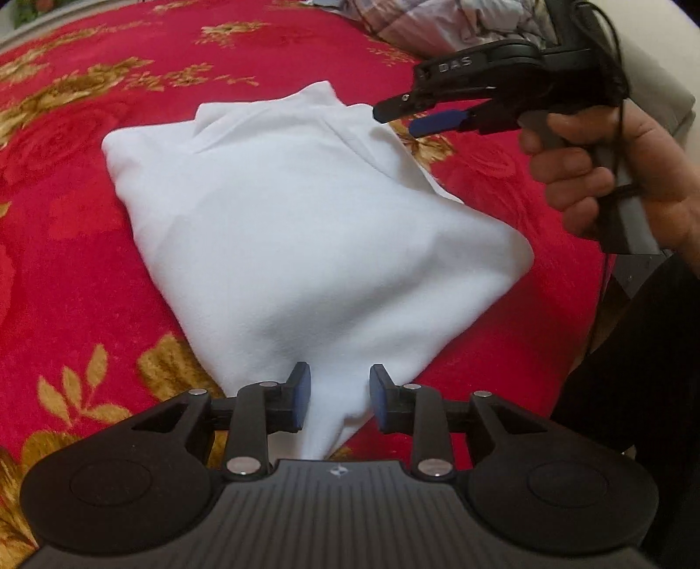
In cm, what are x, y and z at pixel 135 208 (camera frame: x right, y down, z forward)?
(-13.0, -5.3, 17.0)

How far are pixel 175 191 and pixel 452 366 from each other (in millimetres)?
209

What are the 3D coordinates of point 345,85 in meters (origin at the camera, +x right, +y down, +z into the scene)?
(0.005, -0.322, 0.433)

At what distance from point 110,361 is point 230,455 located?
0.130m

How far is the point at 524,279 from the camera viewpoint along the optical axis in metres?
0.278

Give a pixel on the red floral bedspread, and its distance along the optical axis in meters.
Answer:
(74, 245), 0.170 meters

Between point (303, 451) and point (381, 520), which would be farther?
point (303, 451)

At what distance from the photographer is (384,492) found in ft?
0.175

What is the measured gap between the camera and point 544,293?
278 millimetres

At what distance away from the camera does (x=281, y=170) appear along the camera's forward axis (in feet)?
0.650

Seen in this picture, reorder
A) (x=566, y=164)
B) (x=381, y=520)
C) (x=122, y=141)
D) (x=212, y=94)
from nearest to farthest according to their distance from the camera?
(x=381, y=520) → (x=566, y=164) → (x=122, y=141) → (x=212, y=94)

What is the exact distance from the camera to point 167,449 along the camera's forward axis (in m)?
0.060

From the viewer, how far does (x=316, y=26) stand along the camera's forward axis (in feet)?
2.314

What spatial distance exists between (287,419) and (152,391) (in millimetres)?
94

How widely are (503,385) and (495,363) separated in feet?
0.057

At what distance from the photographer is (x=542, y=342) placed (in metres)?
0.239

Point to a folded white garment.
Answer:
(297, 236)

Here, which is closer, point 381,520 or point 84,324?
point 381,520

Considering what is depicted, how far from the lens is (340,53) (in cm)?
56.1
